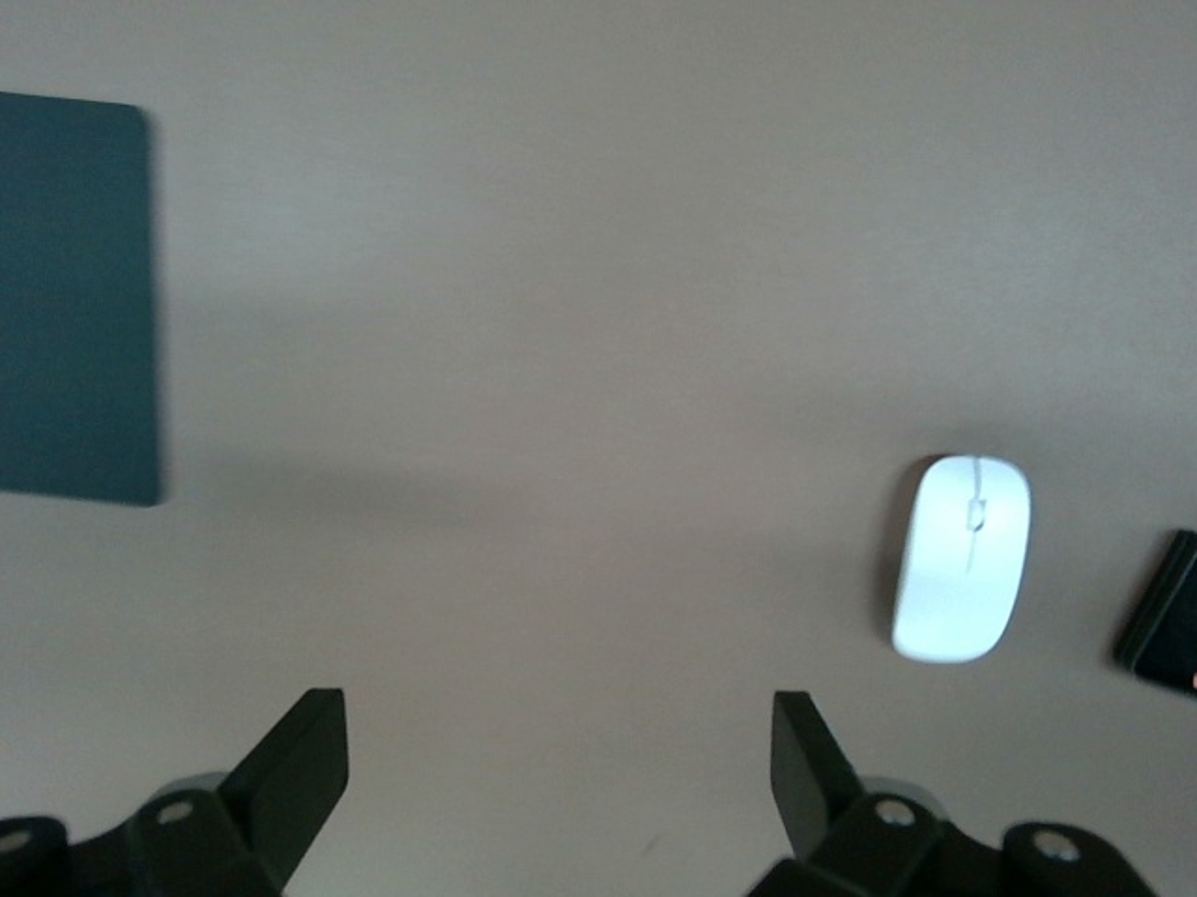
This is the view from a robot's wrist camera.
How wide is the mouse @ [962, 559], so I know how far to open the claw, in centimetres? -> 5.9 centimetres or so.
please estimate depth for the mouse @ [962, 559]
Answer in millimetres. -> I'd say 358 millimetres.
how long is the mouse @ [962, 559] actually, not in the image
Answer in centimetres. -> Approximately 10.9 centimetres.
